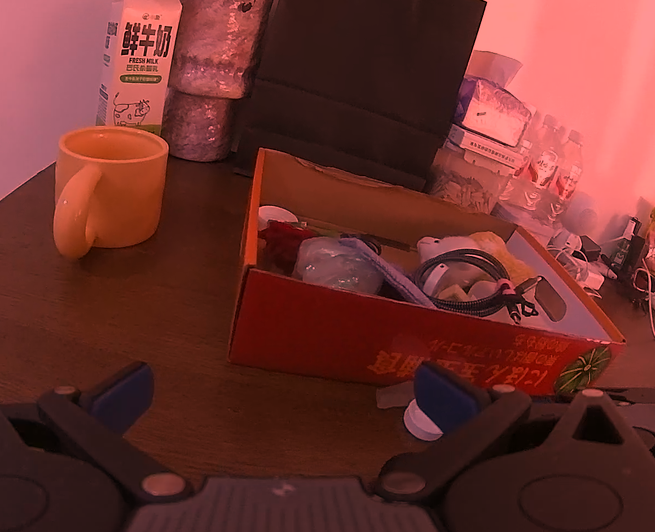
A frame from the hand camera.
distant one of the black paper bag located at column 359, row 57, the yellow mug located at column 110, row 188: black paper bag
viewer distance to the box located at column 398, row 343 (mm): 243
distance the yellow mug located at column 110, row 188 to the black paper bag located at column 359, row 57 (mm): 349
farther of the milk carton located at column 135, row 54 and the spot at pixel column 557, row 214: spot at pixel column 557, row 214
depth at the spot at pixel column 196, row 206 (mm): 408
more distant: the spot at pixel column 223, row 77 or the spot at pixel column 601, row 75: spot at pixel column 601, row 75
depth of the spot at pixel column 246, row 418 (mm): 213
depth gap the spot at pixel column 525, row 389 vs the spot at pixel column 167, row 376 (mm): 75
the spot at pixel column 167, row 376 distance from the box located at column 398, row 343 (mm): 138
